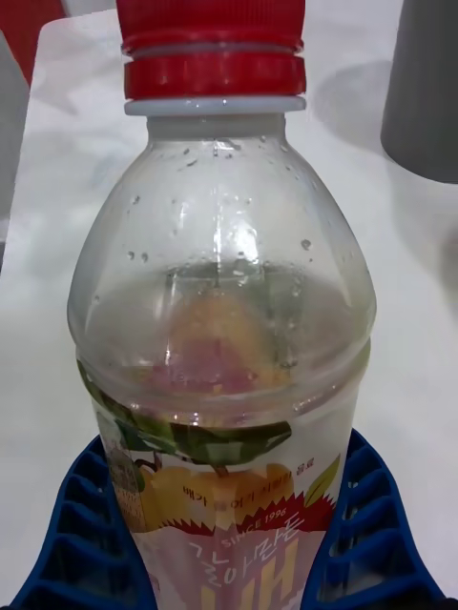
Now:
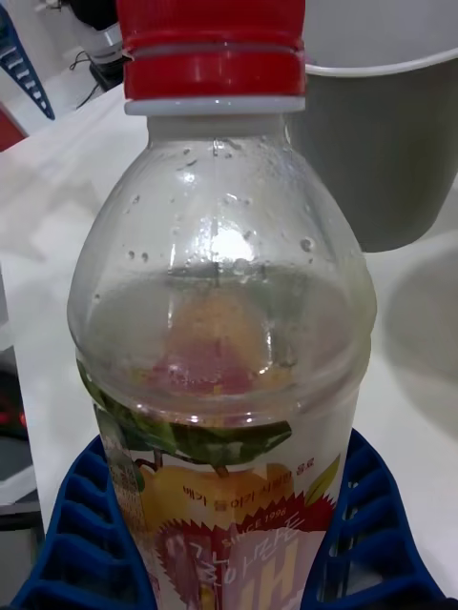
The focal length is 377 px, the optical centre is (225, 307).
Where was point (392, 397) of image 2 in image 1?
[435, 316]
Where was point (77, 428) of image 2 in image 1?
[59, 268]
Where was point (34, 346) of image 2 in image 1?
[37, 185]
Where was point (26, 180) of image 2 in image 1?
[77, 45]
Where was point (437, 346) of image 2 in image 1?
out of view
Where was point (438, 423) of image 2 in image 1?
out of view
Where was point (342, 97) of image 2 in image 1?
out of view
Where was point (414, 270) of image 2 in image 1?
out of view
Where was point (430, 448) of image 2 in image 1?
out of view
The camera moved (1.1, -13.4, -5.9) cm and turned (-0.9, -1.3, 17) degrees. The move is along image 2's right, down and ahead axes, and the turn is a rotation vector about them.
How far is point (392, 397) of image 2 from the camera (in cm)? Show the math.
Same point in image 1: (435, 316)
Lens distortion: small
Without the rotation = (435, 316) rotated by (0.9, 1.3, -17) degrees = (439, 246)
Shift in y = 246 − 397 = -151 px
Pixels from centre = 246 − 307 = -61 px
Depth = (focal length × move down − pixels from centre × move ahead) / shift = (377 × (-13.4) − (-61) × (-5.9)) / (-151) = (-5051.8 − 359.9) / (-151) = -5411.7 / (-151) = 35.8 cm
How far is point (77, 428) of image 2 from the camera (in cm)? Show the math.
Same point in image 1: (59, 268)
Lens distortion: small
Without the rotation = (59, 268) rotated by (0.9, 1.3, -17) degrees = (64, 311)
Shift in y = 311 − 428 = -117 px
Pixels from centre = 311 − 307 = 4 px
Depth = (focal length × move down − pixels from centre × move ahead) / shift = (377 × (-13.4) − 4 × (-5.9)) / (-117) = (-5051.8 − (-23.6)) / (-117) = -5028.2 / (-117) = 43.0 cm
